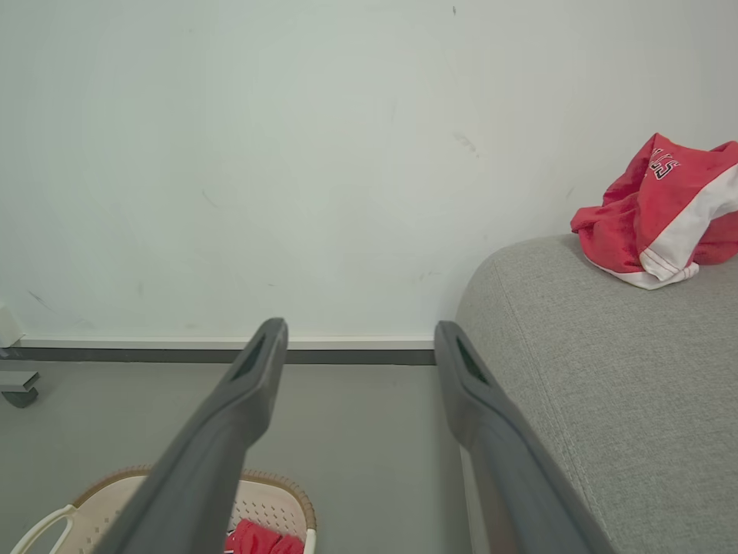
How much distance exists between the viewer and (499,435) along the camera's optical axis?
7.0 centimetres

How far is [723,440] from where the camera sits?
0.650 feet

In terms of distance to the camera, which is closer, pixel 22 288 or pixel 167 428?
pixel 167 428

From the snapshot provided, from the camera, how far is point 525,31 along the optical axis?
0.490 meters

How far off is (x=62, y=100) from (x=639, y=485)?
0.840m

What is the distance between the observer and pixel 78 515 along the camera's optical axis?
15.35 inches

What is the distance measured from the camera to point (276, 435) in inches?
25.10

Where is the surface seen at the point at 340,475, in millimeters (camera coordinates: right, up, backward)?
(-46, -309, -563)

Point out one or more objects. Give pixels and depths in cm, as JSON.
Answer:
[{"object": "seat", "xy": [683, 401], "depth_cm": 22.5}]

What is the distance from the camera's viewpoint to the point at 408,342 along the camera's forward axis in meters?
0.734

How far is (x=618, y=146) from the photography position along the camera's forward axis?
0.540 metres

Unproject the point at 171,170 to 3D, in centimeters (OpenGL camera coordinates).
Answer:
(-32.6, 17.5, -62.5)

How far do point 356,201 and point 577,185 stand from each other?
0.337 meters

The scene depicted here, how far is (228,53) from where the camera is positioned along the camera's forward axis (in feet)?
1.761

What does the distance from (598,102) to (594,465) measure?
493 mm

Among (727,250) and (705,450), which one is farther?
(727,250)

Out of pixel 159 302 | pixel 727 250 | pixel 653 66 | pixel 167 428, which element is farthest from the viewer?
pixel 159 302

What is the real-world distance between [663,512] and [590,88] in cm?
51.8
